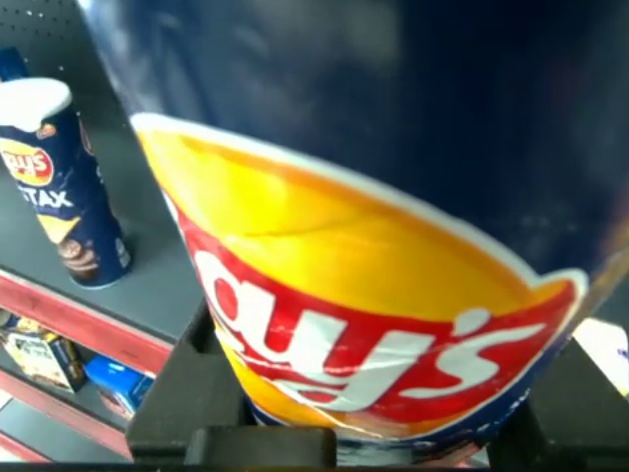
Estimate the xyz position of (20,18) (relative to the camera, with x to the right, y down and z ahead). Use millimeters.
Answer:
(-406, -302, 621)

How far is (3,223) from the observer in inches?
20.30

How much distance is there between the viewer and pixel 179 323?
43.6cm

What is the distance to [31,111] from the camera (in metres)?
0.365

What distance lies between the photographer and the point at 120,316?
1.461 ft

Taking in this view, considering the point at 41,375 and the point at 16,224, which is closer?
the point at 16,224

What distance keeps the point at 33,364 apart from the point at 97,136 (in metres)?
0.426

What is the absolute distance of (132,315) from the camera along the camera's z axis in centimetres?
44.6

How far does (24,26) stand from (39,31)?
0.084ft

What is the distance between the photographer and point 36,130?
0.370 m

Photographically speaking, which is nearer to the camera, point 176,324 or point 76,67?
point 176,324

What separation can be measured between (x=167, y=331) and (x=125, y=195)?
8.91 inches

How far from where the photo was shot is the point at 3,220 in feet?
1.703

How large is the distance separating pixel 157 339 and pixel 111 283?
0.094m

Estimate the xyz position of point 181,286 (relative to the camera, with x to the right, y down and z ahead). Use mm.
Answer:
(-139, 53, 470)

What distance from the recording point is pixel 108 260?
0.458 meters

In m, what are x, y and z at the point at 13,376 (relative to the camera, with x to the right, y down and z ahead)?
(-0.539, 0.253, 0.810)

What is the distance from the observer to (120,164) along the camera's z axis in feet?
2.015

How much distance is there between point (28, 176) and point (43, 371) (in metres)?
0.538

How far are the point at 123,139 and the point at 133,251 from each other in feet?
0.761

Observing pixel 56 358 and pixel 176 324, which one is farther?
pixel 56 358
